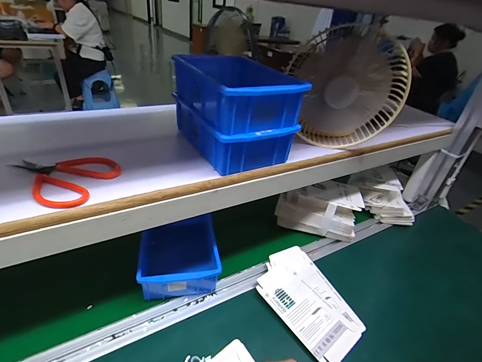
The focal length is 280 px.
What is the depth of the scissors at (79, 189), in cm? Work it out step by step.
Opposite edges: (8, 166), (114, 161)
Actual span across the view: about 13.3 cm
Span in pixels = sqrt((114 - 8)^2 + (166 - 161)^2) = 106 px
Distance = focal length * actual span / span in pixels = 280 * 13.3 / 106 = 35.1 cm
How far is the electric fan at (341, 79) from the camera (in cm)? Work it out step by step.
Opposite edges: (286, 72), (411, 72)
Actual span across the view: about 22.6 cm
Span in pixels = 411 - 286 = 125 px
Distance = focal length * actual span / span in pixels = 280 * 22.6 / 125 = 50.6 cm
